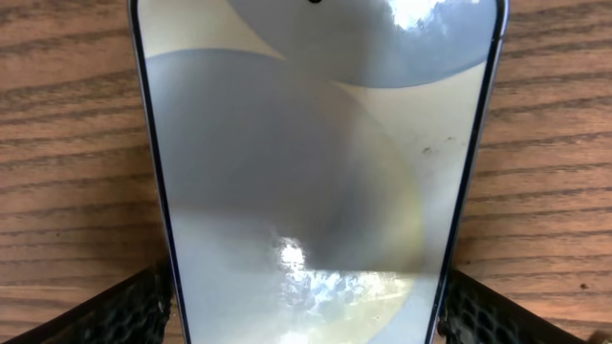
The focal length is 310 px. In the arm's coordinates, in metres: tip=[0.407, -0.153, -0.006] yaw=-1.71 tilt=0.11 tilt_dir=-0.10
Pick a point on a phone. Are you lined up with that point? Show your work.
Phone: at (316, 96)
Spot straight below the gripper: (303, 282)
Error right in the picture ≈ 0.002 m
Error up in the picture ≈ 0.057 m
Picture right, in the arm's axes = (cos(yaw), sin(yaw)) = (cos(-1.71), sin(-1.71)) = (-0.139, -0.990)
Picture up, in the arm's axes = (-sin(yaw), cos(yaw)) = (0.990, -0.139)
Move = error right × picture right + error up × picture up = 0.002 × (-0.139, -0.990) + 0.057 × (0.990, -0.139) = (0.056, -0.010) m
New position = tip + move = (0.407, -0.153) + (0.056, -0.010) = (0.463, -0.163) m
Length of the move = √(0.056² + (-0.010)²) = 0.057 m
Lined up (within 0.02 m)? 0.057 ≥ 0.02, so no
